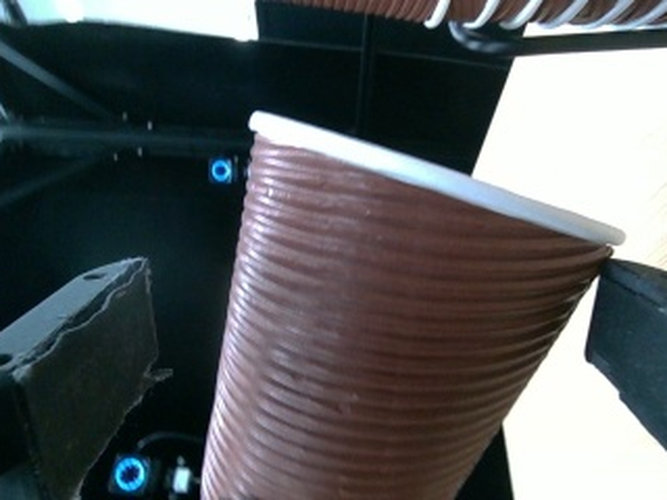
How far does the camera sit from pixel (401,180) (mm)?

Around 81 millimetres.

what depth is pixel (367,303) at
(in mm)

Roughly 85 millimetres.

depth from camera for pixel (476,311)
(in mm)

Its depth is about 85 millimetres.

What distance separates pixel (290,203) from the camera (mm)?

Roughly 89 millimetres.

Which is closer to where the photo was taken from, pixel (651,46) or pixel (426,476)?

Pixel (426,476) is nearer.

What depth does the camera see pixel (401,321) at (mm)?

Estimated at 85 millimetres.

